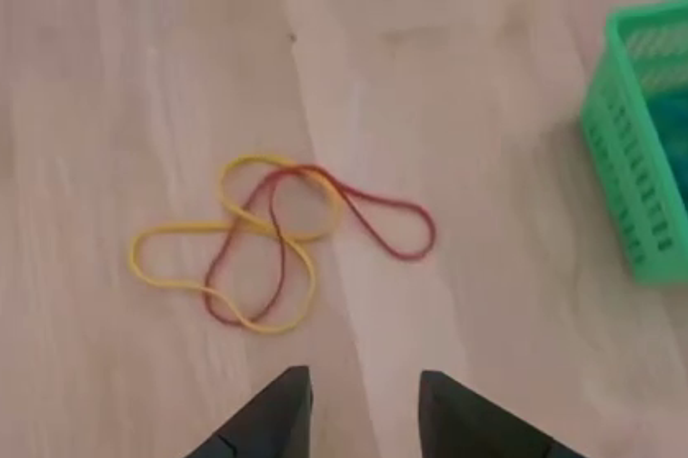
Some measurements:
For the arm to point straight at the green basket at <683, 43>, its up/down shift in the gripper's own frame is 7.8 cm up.
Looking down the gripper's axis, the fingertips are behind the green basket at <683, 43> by 15.4 cm.
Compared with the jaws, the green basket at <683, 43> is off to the right.
